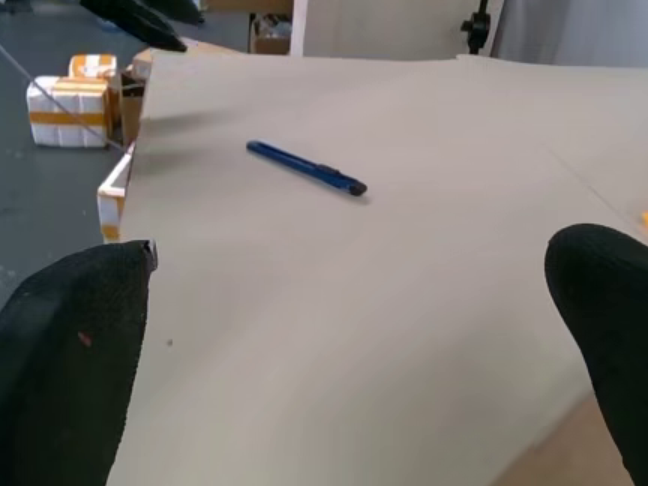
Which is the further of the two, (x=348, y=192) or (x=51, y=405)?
(x=348, y=192)

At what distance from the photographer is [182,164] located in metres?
0.457

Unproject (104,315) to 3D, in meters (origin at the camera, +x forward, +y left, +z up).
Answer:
(0.080, 0.030, -0.010)

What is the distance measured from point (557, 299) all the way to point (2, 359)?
0.274ft

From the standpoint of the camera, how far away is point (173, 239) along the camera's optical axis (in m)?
0.378

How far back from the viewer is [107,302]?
82 millimetres

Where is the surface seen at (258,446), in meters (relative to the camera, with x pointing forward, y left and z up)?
(0.260, 0.028, -0.088)

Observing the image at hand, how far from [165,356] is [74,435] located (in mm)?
235

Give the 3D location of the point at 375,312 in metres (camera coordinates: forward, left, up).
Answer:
(0.338, -0.029, -0.039)

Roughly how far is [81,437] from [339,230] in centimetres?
33.4

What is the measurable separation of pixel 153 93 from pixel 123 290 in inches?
20.26

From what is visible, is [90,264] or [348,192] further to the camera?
[348,192]

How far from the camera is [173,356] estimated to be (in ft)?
0.977

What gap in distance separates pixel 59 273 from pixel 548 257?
3.08 inches

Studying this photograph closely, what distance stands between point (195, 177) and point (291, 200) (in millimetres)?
77

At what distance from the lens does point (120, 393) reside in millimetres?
85

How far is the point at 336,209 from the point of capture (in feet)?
1.389

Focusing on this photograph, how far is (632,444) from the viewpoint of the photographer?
0.257 feet

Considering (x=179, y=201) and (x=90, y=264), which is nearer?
(x=90, y=264)

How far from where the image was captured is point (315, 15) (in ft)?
3.548

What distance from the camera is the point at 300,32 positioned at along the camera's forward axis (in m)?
1.100
